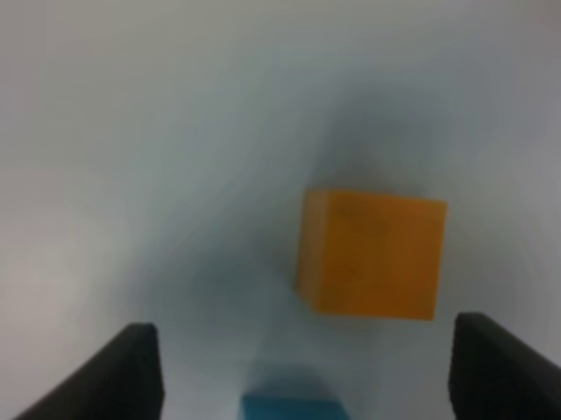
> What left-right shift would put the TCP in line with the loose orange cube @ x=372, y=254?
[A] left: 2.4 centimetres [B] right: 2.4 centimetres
B
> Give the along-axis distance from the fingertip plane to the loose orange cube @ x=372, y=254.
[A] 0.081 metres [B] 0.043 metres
B
